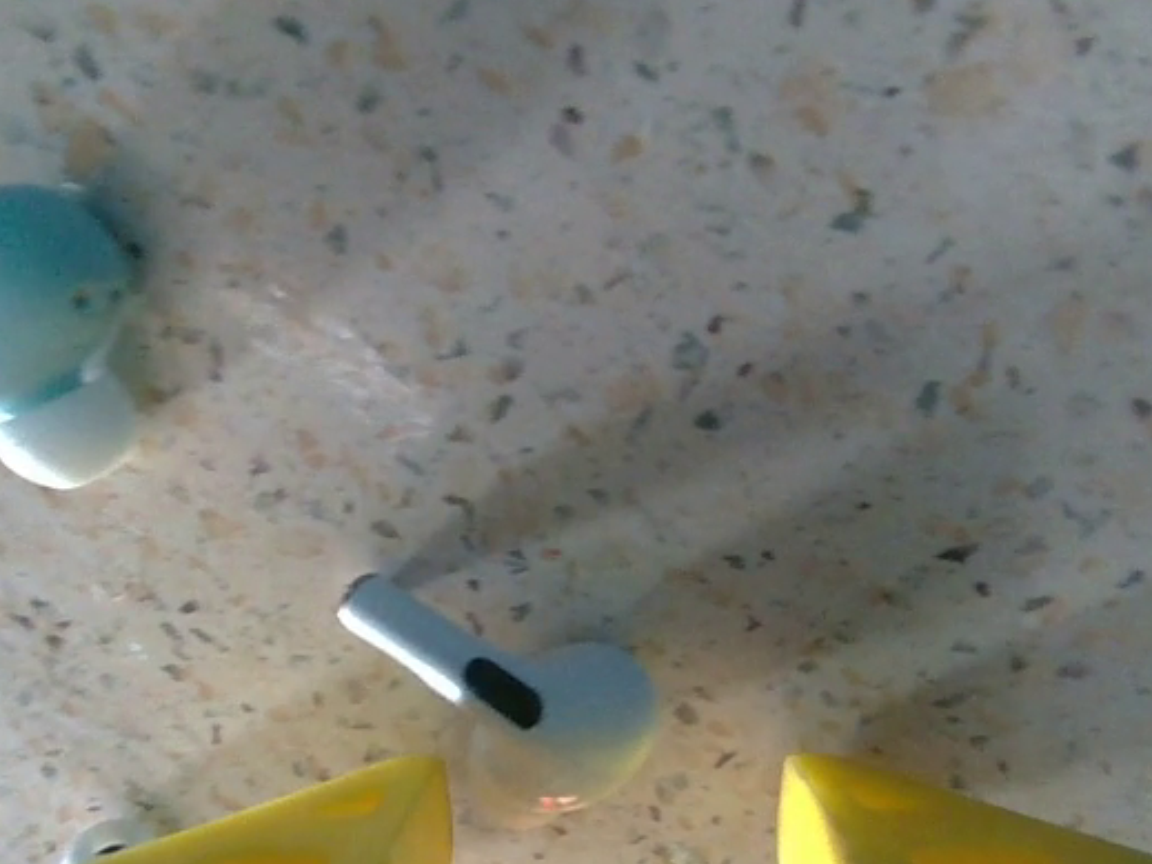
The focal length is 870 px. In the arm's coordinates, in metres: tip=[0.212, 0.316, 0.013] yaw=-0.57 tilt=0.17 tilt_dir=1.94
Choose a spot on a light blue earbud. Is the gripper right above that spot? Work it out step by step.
Light blue earbud: at (7, 316)
Going straight down, the gripper lands at: (613, 799)
Offset right in the image ≈ -0.049 m
Offset up in the image ≈ 0.054 m
Image right, in the arm's axes = (cos(yaw), sin(yaw)) = (cos(-0.57), sin(-0.57)) = (0.842, -0.540)
Image up, in the arm's axes = (-sin(yaw), cos(yaw)) = (0.540, 0.842)
Move = offset right · image right + offset up · image up = -0.049 · (0.842, -0.540) + 0.054 · (0.540, 0.842) = (-0.012, 0.072) m
Target = tip + move = (0.212, 0.316) + (-0.012, 0.072) = (0.200, 0.388) m
Length of the move = √((-0.012)² + 0.072²) = 0.073 m
Lined up (within 0.02 m)? 0.073 ≥ 0.02, so no
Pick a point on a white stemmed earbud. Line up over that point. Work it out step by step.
White stemmed earbud: at (533, 702)
Going straight down, the gripper lands at: (613, 799)
Offset right in the image ≈ -0.007 m
Offset up in the image ≈ 0.015 m
Image right, in the arm's axes = (cos(yaw), sin(yaw)) = (cos(-0.57), sin(-0.57)) = (0.842, -0.540)
Image up, in the arm's axes = (-sin(yaw), cos(yaw)) = (0.540, 0.842)
Move = offset right · image right + offset up · image up = -0.007 · (0.842, -0.540) + 0.015 · (0.540, 0.842) = (0.002, 0.016) m
Target = tip + move = (0.212, 0.316) + (0.002, 0.016) = (0.214, 0.332) m
Length of the move = √(0.002² + 0.016²) = 0.016 m
Lined up before moving (within 0.02 m)? 0.016 < 0.02, so yes
